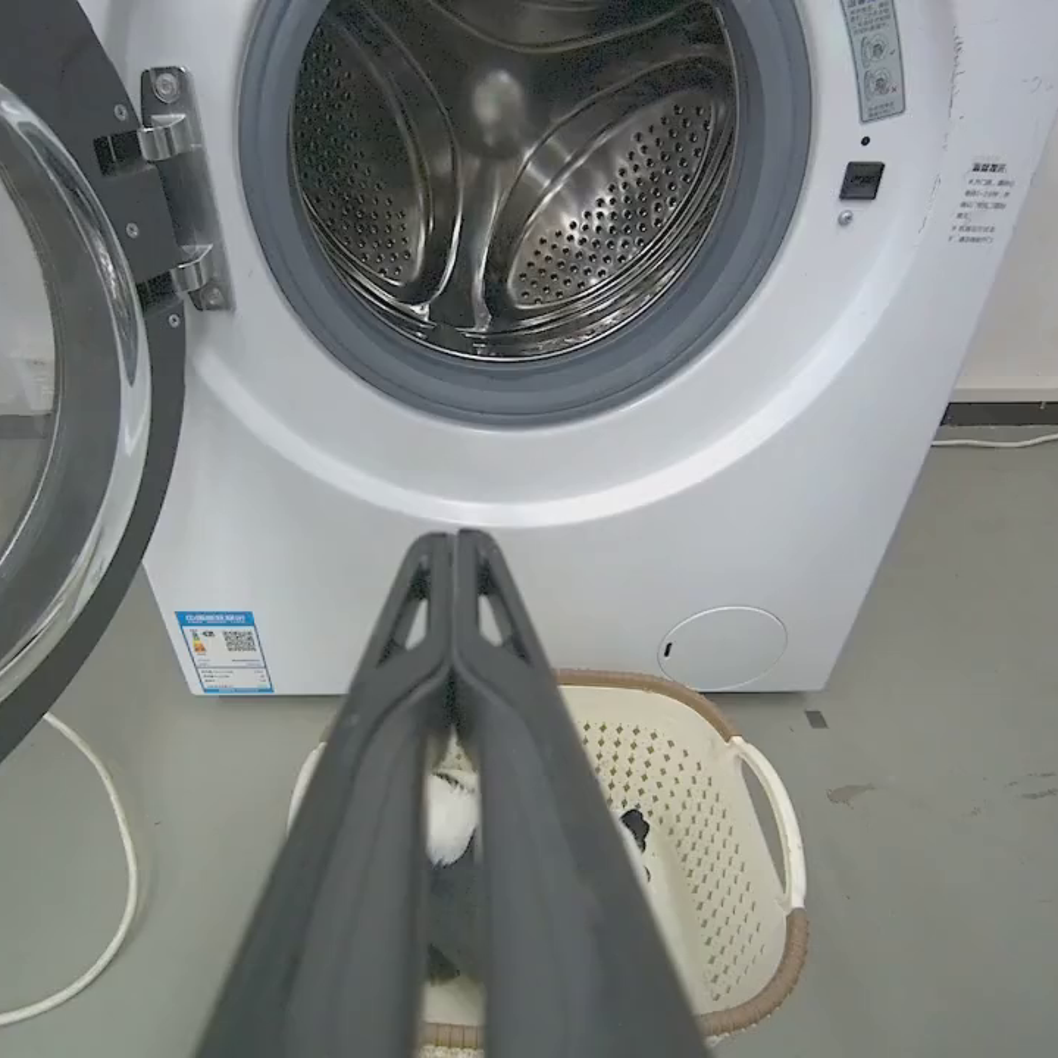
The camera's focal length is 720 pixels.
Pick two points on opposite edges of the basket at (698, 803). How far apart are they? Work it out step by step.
Physical size ≈ 22.1 cm
Edge pixels: (647, 677), (781, 1003)
Size in pixels = √((781 − 647)² + (1003 − 677)²) = 352 px
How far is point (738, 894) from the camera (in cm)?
46.7
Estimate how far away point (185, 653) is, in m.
0.654
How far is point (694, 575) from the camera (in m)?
0.590
